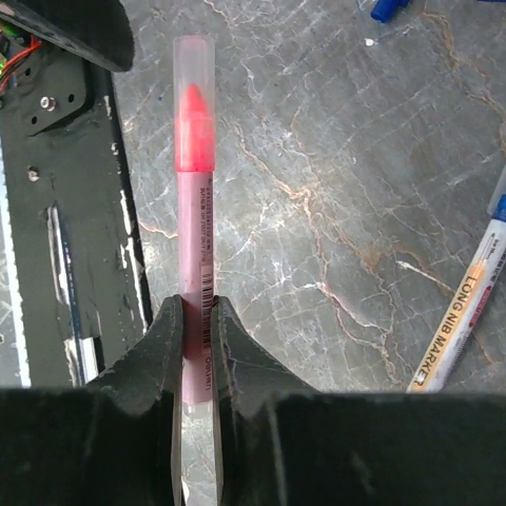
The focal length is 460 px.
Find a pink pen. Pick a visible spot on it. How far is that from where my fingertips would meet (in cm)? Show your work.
Where the fingertips would meet: pixel (199, 305), depth ≈ 15.0 cm
Pink pen: pixel (192, 47), depth ≈ 13.0 cm
Forward = object depth − fingertip depth = 13.0 − 15.0 = -2.0 cm
Right of the fingertips ≈ -0.2 cm
Down from the fingertips ≈ -7.6 cm
Distance = √(forward² + right² + down²) = √((-2.0)² + (-0.2)² + (-7.6)²) = 7.9 cm
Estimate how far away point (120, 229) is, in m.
0.301
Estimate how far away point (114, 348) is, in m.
0.301
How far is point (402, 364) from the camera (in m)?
0.209
